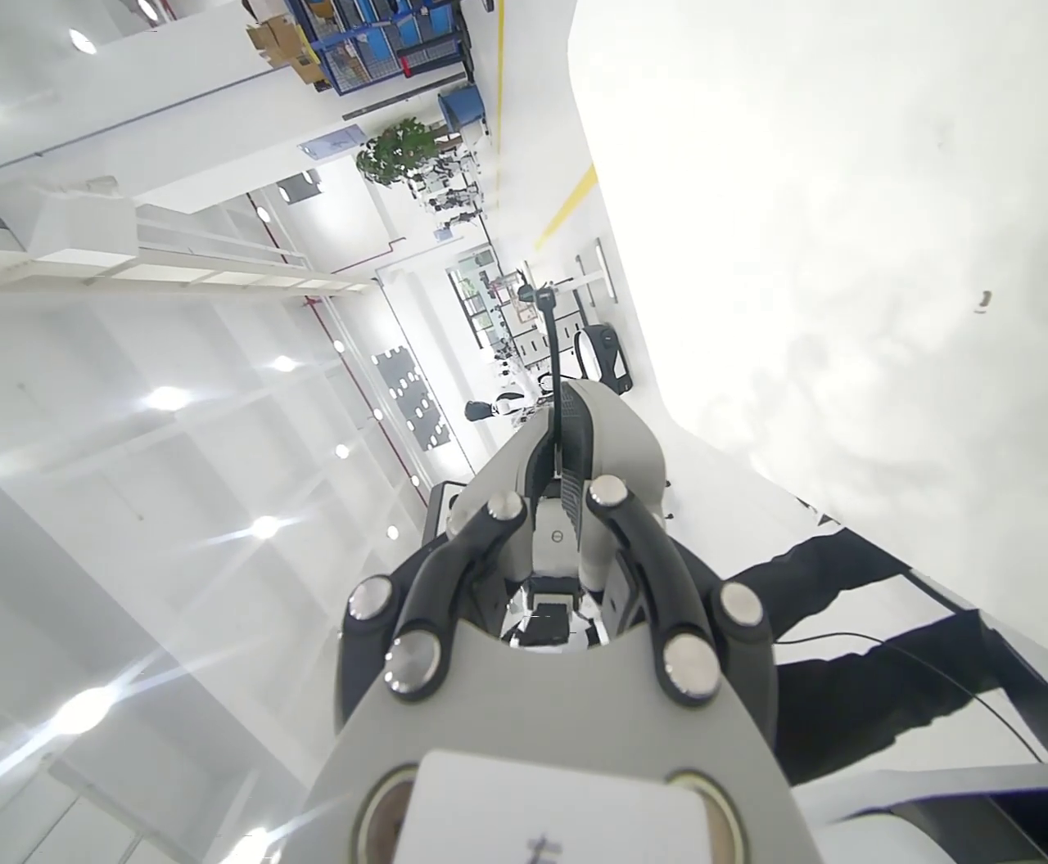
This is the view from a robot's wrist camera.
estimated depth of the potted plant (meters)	4.52
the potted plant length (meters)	1.03
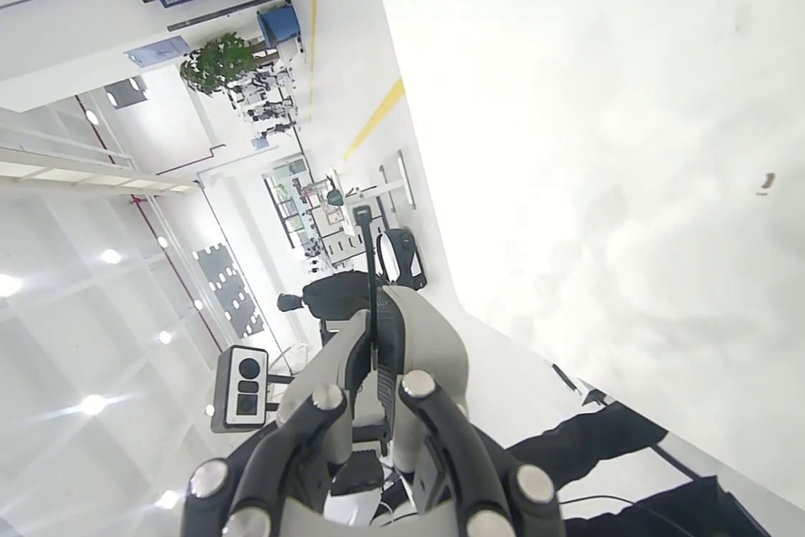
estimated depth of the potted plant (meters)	4.34
